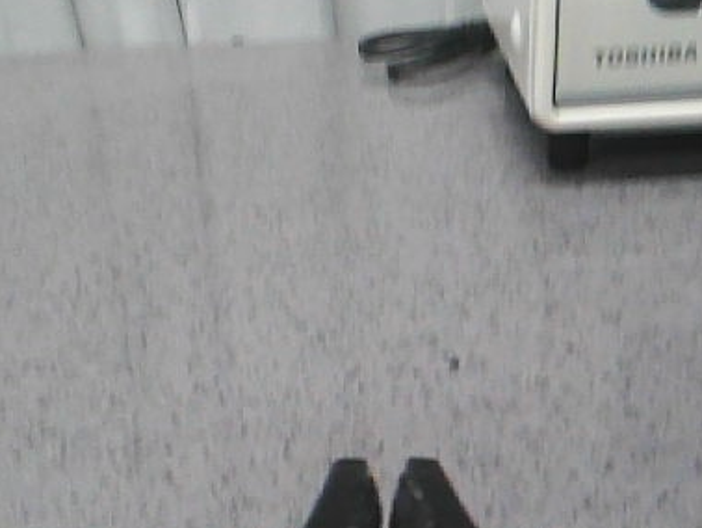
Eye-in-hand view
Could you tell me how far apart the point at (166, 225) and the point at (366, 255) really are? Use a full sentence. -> The actual distance between the point at (166, 225) and the point at (366, 255) is close to 9.3 cm.
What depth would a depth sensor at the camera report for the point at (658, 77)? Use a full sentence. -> The distance between the lens and the point at (658, 77) is 36.3 cm.
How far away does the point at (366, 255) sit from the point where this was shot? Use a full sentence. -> The camera sees the point at (366, 255) at a depth of 34.8 cm.
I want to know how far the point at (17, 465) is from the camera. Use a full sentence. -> The distance from the camera to the point at (17, 465) is 25.2 cm.
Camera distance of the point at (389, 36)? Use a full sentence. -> From the viewpoint of this photo, the point at (389, 36) is 58.8 cm away.
